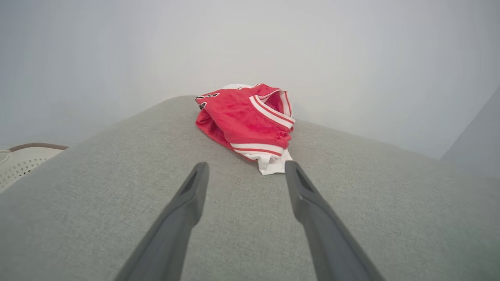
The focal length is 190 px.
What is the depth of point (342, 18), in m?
0.54
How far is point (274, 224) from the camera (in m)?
0.23
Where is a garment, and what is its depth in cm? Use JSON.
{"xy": [246, 120], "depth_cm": 31.9}
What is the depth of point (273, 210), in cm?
24.2
